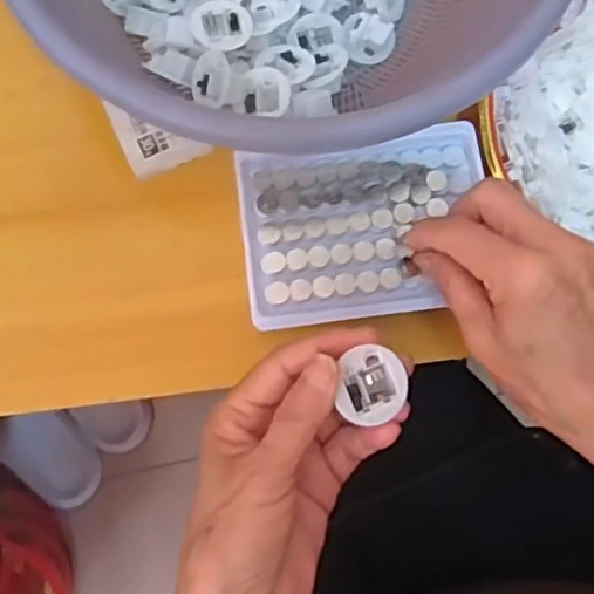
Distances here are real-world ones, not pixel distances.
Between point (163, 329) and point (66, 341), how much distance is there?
0.05 metres

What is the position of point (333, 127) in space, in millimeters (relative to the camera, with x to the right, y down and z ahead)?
(16, -78, 316)

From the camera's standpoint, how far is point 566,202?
1.288ft

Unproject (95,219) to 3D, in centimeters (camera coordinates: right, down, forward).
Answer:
(-11.2, -4.5, 39.4)

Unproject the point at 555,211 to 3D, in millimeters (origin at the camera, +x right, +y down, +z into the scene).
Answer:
(142, -49, 392)

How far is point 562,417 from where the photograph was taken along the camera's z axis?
0.31m

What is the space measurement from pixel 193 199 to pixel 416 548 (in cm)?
27.0

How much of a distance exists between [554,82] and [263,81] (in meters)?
0.17

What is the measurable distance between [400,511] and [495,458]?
70mm

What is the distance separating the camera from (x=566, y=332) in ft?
0.99

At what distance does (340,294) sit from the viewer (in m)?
0.36

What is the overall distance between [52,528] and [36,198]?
52.1cm

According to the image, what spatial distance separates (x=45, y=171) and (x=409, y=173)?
20.4cm

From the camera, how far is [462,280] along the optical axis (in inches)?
13.02

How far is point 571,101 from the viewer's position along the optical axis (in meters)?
0.40

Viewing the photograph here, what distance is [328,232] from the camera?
0.37 metres

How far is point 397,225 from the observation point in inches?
14.51

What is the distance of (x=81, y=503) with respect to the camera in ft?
2.79
